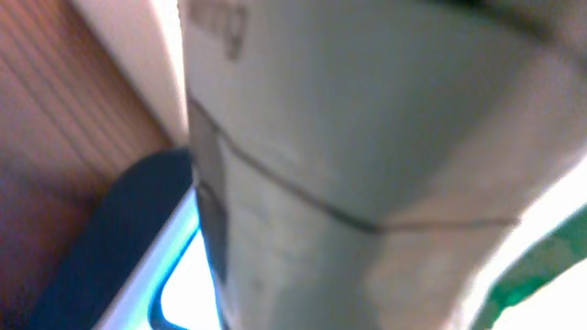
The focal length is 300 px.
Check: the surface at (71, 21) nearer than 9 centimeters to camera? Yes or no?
no
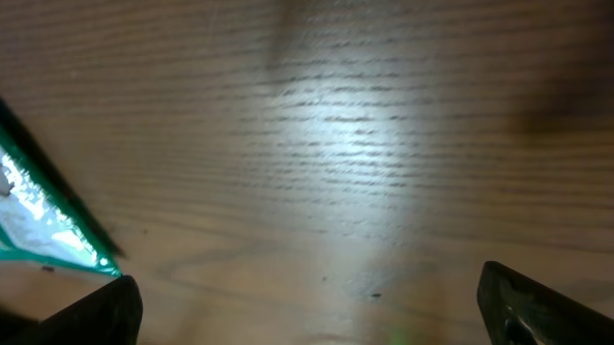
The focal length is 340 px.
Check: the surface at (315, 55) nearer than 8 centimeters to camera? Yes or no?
no
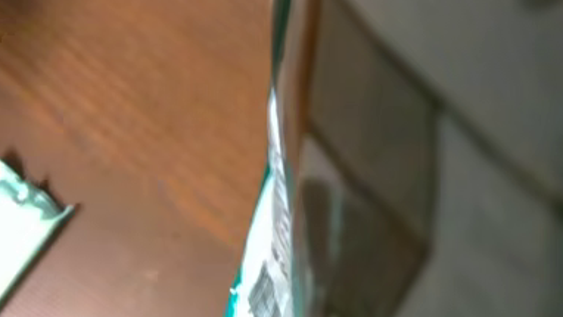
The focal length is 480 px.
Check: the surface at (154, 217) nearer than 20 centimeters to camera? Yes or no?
no
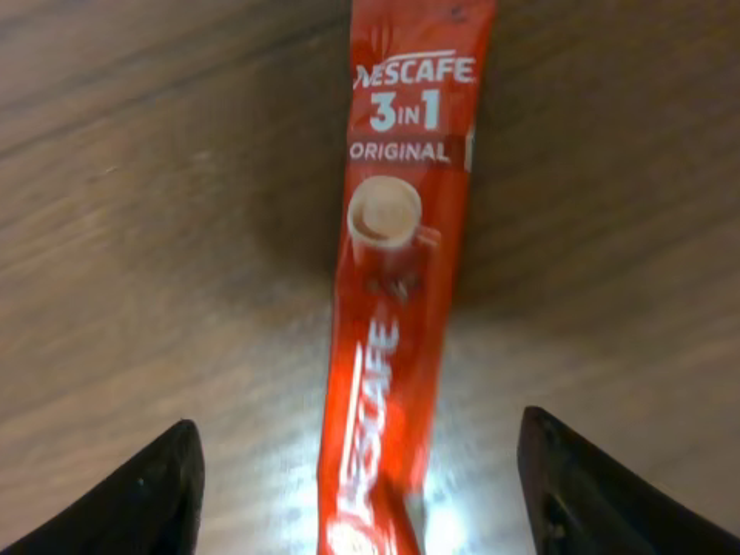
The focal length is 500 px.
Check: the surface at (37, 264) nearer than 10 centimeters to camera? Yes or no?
no
